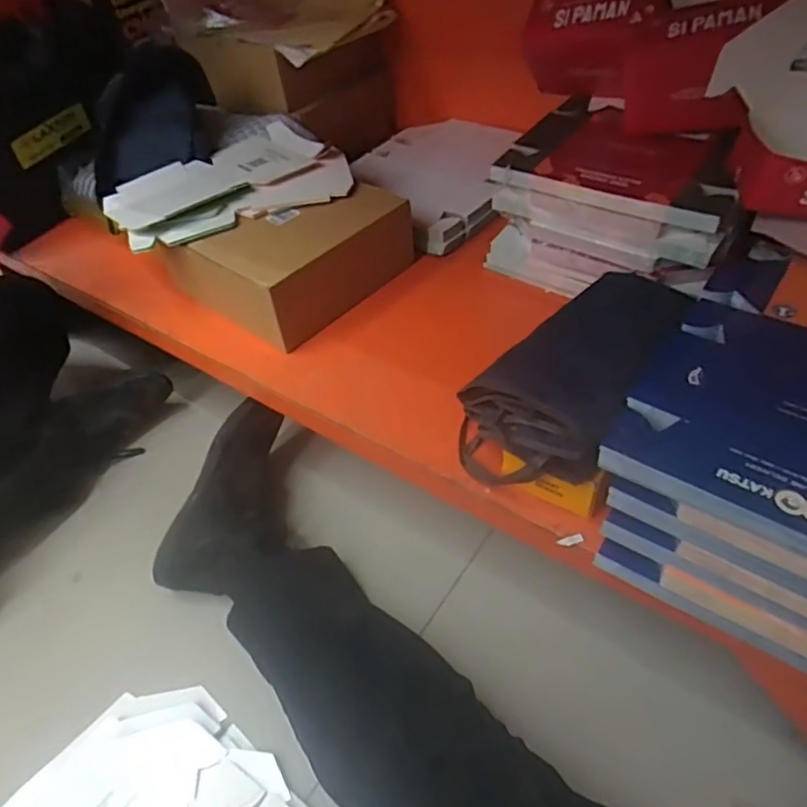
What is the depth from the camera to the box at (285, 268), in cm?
84.1
